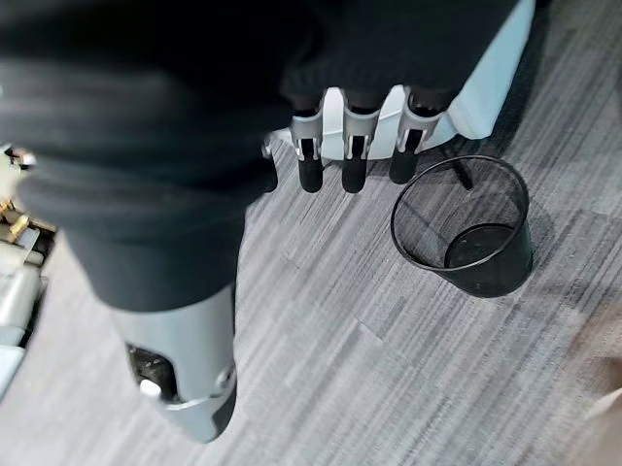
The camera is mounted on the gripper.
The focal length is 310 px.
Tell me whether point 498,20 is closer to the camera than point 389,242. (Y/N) Y.
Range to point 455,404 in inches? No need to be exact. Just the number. 23
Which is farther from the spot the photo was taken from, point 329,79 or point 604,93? point 604,93
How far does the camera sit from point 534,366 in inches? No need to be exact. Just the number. 21
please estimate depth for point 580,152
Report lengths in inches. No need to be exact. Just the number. 24
